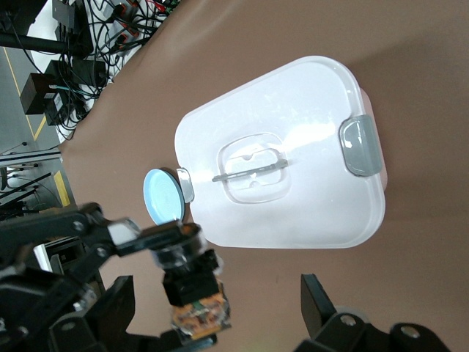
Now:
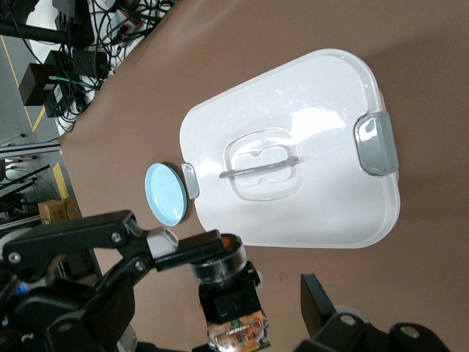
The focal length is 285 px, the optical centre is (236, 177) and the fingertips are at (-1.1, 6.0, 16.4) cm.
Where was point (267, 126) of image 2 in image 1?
[258, 130]
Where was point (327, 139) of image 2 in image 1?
[314, 142]
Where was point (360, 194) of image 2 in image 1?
[346, 195]
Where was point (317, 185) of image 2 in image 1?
[306, 187]
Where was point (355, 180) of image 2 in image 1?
[341, 181]
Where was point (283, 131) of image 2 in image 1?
[272, 135]
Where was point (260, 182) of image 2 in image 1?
[252, 185]
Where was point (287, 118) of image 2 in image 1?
[276, 122]
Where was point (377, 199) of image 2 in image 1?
[362, 199]
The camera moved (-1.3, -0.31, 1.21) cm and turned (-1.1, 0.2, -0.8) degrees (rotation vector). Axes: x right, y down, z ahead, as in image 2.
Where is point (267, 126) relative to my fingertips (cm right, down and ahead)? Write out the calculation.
In image 1: (258, 130)
Lens distortion: small
With the camera's turn undone = (258, 130) rotated by (1.1, -0.2, 0.8) degrees = (258, 125)
Parallax in x = 258 − 267 = -9 px, too small to triangulate
Estimated depth ≈ 38.5 cm
Right of the camera = (x − centre x) × depth ÷ focal length = (267 − 236) × 38.5 ÷ 285 = 4.2 cm
Down from the camera = (y − centre y) × depth ÷ focal length = (126 − 177) × 38.5 ÷ 285 = -6.9 cm
Offset = (right, down, depth) − fingertips = (4.2, -6.9, 38.5) − (-1.1, 6.0, 16.4) = (5.3, -12.9, 22.1) cm
Between the fingers? no
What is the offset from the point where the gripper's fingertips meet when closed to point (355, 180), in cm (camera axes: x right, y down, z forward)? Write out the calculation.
In image 1: (341, 181)
Lens distortion: small
With the camera's turn undone = (341, 181) rotated by (1.1, -0.2, 0.8) degrees = (340, 177)
Parallax in x = 340 − 355 = -15 px
Pixels from centre = 340 − 236 = 104 px
Depth = (focal length × move right − pixels from centre × move ahead) ÷ parallax = (285 × (-1.3) − 104 × 1.21) ÷ (-15) = (-370.5 − 125.84) ÷ (-15) = -496.34 ÷ (-15) = 33.1 cm
Right of the camera = (x − centre x) × depth ÷ focal length = (355 − 236) × 33.1 ÷ 285 = 13.8 cm
Down from the camera = (y − centre y) × depth ÷ focal length = (180 − 177) × 33.1 ÷ 285 = 0.3 cm
Offset = (right, down, depth) − fingertips = (13.8, 0.3, 33.1) − (-1.1, 6.0, 16.4) = (14.9, -5.7, 16.7) cm
Between the fingers? no
